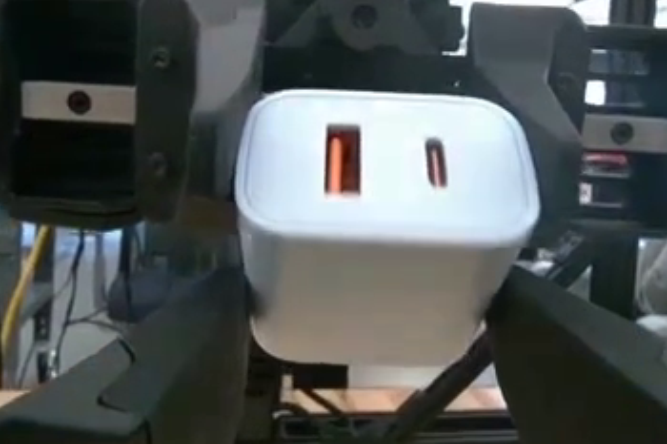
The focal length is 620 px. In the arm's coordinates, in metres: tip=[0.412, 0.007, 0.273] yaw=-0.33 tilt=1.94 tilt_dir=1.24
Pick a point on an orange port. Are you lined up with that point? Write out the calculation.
Orange port: at (343, 162)
Going straight down, the gripper lands at: (374, 339)
Error right in the image ≈ -0.007 m
Error up in the image ≈ -0.020 m, after correcting for the viewing angle (in raw pixels, the point is above the landing spot)
Image right, in the arm's axes = (cos(yaw), sin(yaw)) = (cos(-0.33), sin(-0.33)) = (0.946, -0.324)
Image up, in the arm's axes = (-sin(yaw), cos(yaw)) = (0.324, 0.946)
Move = error right × image right + error up × image up = -0.007 × (0.946, -0.324) + (-0.020) × (0.324, 0.946) = (-0.013, -0.017) m
Target = tip + move = (0.412, 0.007) + (-0.013, -0.017) = (0.399, -0.010) m
Length of the move = √((-0.013)² + (-0.017)²) = 0.021 m
Lined up (within 0.02 m)? 0.021 ≥ 0.02, so no
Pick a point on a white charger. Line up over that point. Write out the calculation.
White charger: at (384, 227)
Going straight down, the gripper lands at: (374, 339)
Error right in the image ≈ -0.001 m
Error up in the image ≈ -0.028 m, after correcting for the viewing angle (in raw pixels, the point is above the landing spot)
Image right, in the arm's axes = (cos(yaw), sin(yaw)) = (cos(-0.33), sin(-0.33)) = (0.946, -0.324)
Image up, in the arm's axes = (-sin(yaw), cos(yaw)) = (0.324, 0.946)
Move = error right × image right + error up × image up = -0.001 × (0.946, -0.324) + (-0.028) × (0.324, 0.946) = (-0.010, -0.026) m
Target = tip + move = (0.412, 0.007) + (-0.010, -0.026) = (0.402, -0.019) m
Length of the move = √((-0.010)² + (-0.026)²) = 0.028 m
Already lined up (within 0.02 m)? 0.028 ≥ 0.02, so no
